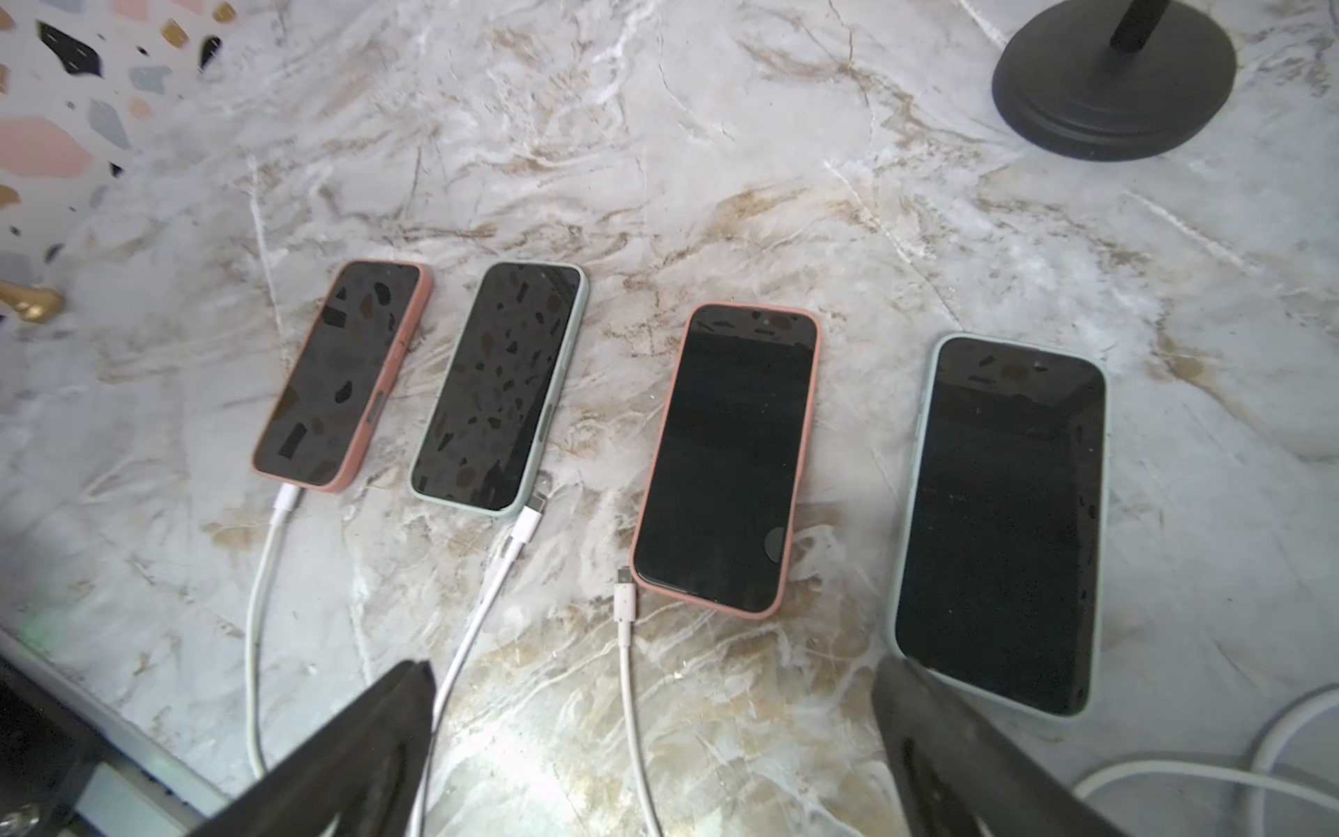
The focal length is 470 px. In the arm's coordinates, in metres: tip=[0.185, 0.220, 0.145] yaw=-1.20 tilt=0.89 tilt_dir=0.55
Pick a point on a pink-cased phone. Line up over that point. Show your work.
Pink-cased phone: at (746, 614)
Going straight down, the gripper lands at: (725, 654)
Offset right in the picture ≈ 0.011 m
Offset up in the picture ≈ 0.015 m
Picture right, in the arm's axes = (cos(yaw), sin(yaw)) = (cos(-1.20), sin(-1.20)) = (0.362, -0.932)
Picture up, in the arm's axes = (-sin(yaw), cos(yaw)) = (0.932, 0.362)
Move = offset right × picture right + offset up × picture up = 0.011 × (0.362, -0.932) + 0.015 × (0.932, 0.362) = (0.018, -0.005) m
Target = tip + move = (0.185, 0.220) + (0.018, -0.005) = (0.203, 0.215) m
Length of the move = √(0.018² + (-0.005)²) = 0.019 m
Lined up already (within 0.02 m)? 0.019 < 0.02, so yes
